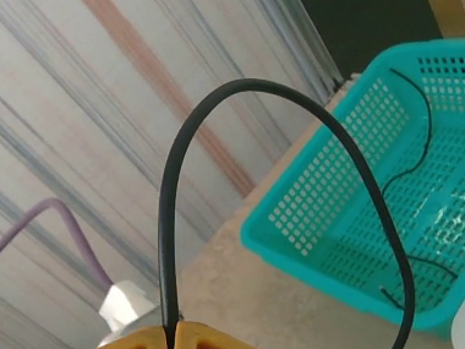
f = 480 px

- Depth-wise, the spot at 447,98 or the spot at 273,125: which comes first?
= spot at 447,98
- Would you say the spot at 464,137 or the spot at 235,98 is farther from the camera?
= spot at 235,98
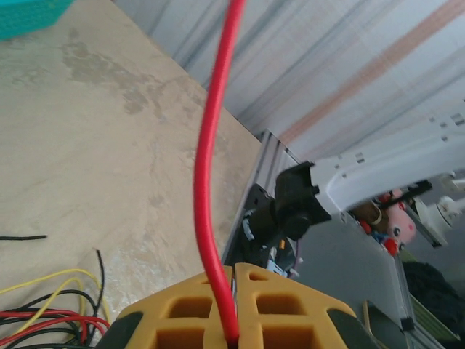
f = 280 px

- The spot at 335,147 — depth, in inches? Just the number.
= 27.6
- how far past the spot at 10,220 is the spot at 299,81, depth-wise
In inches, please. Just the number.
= 14.2
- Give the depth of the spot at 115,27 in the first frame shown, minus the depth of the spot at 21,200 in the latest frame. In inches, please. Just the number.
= 15.9
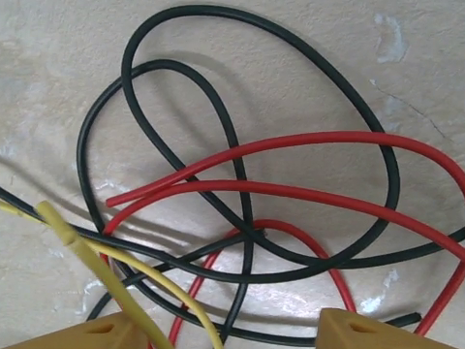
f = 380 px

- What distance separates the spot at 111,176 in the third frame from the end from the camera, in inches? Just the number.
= 28.9
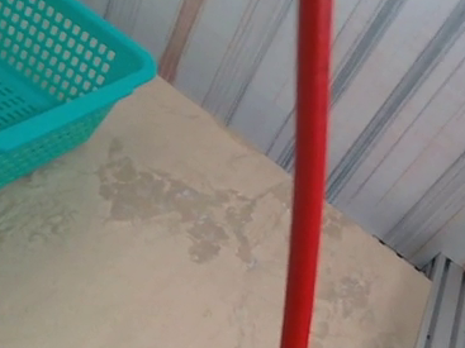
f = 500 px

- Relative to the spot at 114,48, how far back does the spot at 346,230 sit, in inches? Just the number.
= 4.4
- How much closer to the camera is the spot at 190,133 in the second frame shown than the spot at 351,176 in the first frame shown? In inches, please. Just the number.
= 5.9
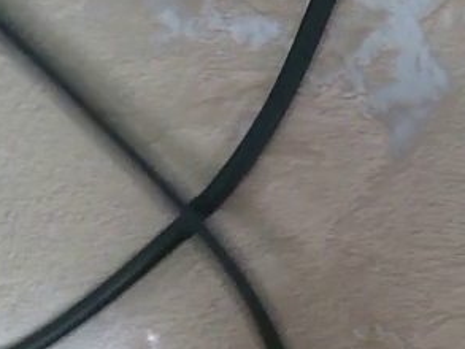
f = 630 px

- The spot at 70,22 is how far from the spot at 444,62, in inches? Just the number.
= 2.0
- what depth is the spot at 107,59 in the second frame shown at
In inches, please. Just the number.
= 18.6
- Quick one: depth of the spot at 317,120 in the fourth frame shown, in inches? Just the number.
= 2.1
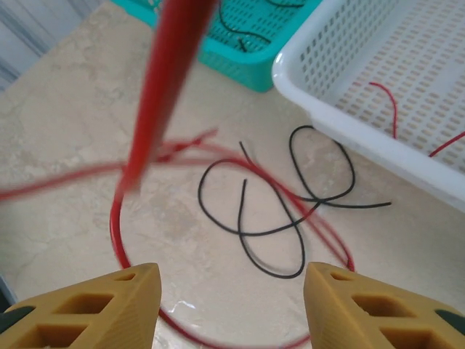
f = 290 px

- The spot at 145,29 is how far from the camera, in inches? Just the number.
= 18.8
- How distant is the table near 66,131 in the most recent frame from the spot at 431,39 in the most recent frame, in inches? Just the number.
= 20.2
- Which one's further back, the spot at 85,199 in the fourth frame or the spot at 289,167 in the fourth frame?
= spot at 289,167 in the fourth frame
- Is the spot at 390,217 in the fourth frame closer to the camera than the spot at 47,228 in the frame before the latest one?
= No.
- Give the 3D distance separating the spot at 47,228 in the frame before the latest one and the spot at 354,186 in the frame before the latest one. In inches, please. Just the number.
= 1.8
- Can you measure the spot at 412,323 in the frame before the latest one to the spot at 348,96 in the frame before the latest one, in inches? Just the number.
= 1.3
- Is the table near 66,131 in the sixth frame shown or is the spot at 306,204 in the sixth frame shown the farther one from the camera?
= table near 66,131 in the sixth frame shown
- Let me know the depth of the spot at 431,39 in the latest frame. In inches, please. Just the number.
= 13.9
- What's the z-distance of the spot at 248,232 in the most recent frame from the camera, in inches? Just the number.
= 12.5
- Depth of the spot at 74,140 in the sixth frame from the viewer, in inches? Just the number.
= 16.5
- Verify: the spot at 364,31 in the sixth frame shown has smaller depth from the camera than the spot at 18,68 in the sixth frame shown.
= Yes.
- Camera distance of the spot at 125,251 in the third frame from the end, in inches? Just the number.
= 17.5
